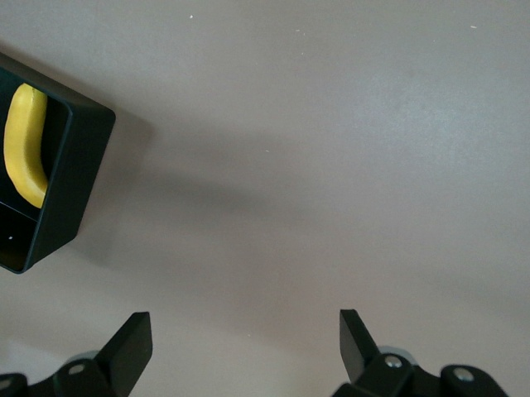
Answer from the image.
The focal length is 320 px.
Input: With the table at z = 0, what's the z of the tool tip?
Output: About 291 mm.
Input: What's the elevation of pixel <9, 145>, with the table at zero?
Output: About 58 mm.
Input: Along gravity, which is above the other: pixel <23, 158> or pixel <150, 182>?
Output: Pixel <23, 158>.
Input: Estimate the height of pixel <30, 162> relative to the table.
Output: About 50 mm.
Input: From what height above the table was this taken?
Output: About 434 mm.
